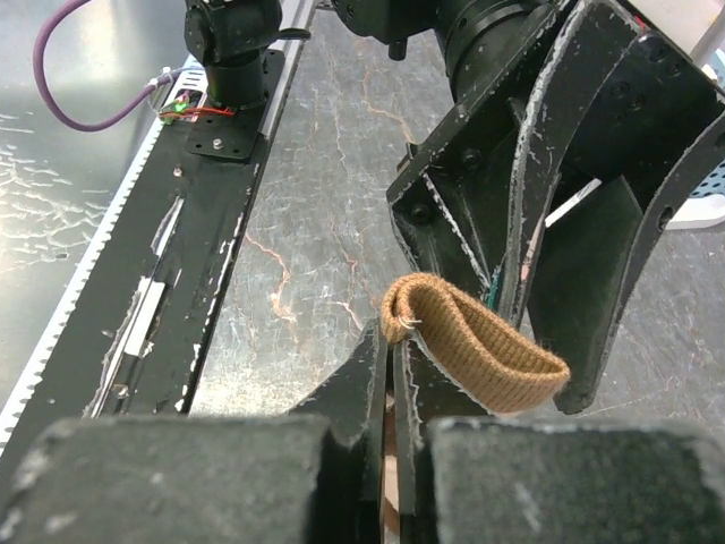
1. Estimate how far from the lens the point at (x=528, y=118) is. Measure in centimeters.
Approximately 13.9 centimeters
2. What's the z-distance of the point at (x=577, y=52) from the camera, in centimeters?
Approximately 13.2 centimeters
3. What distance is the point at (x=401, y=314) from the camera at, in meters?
Approximately 0.124 meters
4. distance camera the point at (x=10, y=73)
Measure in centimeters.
Approximately 59.1 centimeters
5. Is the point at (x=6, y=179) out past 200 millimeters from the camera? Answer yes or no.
Yes
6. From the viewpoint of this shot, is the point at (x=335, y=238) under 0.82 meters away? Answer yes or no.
Yes
